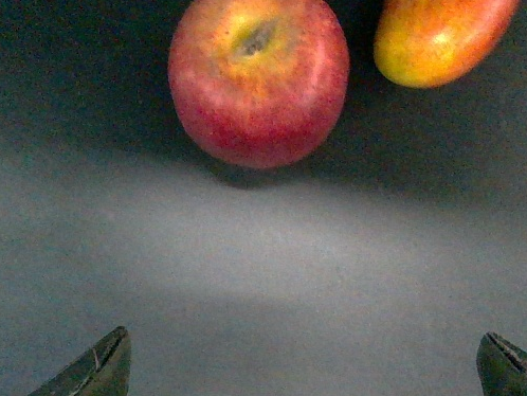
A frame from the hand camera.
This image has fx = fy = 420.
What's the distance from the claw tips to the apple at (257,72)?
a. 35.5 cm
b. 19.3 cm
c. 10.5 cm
c
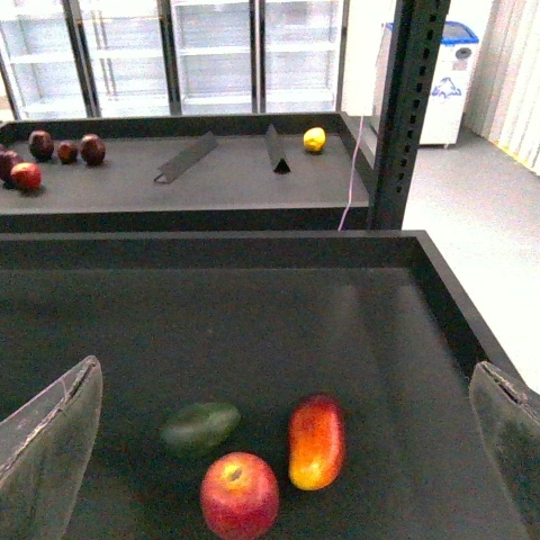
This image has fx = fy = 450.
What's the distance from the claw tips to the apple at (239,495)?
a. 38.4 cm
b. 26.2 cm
a
